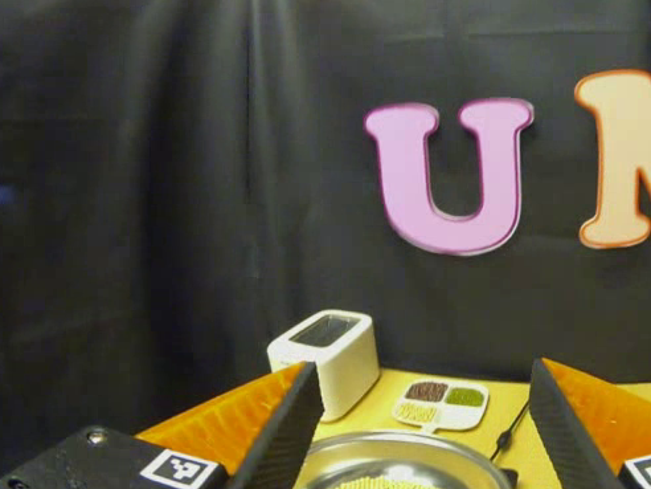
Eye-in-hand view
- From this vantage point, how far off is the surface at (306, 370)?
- about 151mm
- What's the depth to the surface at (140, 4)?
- about 689mm
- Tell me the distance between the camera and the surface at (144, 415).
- about 808mm
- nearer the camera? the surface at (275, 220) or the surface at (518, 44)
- the surface at (518, 44)
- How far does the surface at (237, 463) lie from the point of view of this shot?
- about 95mm
